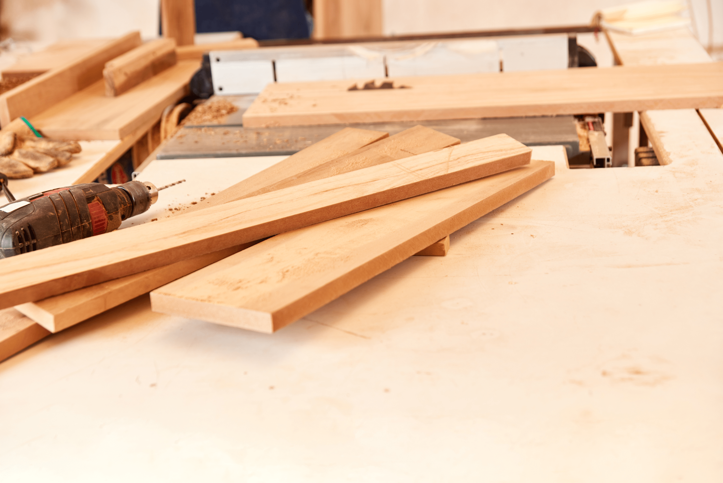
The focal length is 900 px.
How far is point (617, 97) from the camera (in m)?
1.50
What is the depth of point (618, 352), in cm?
93.2
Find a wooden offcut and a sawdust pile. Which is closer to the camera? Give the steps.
Wooden offcut: at (332, 254), depth ≈ 101.1 cm
Sawdust pile: at (210, 113), depth ≈ 164.8 cm
Depths: 101.1 < 164.8
Answer: wooden offcut
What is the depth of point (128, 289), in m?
1.00
